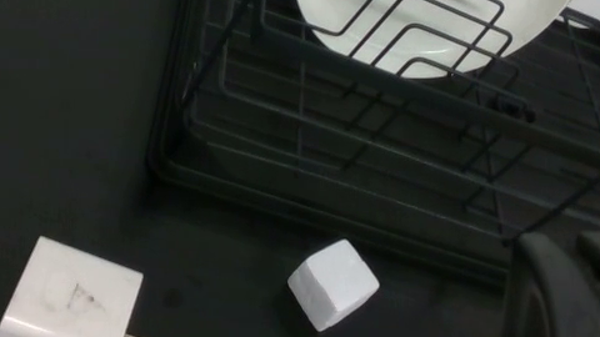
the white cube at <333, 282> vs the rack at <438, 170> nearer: the white cube
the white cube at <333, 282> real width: 4.4 cm
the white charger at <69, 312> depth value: 35.1 cm
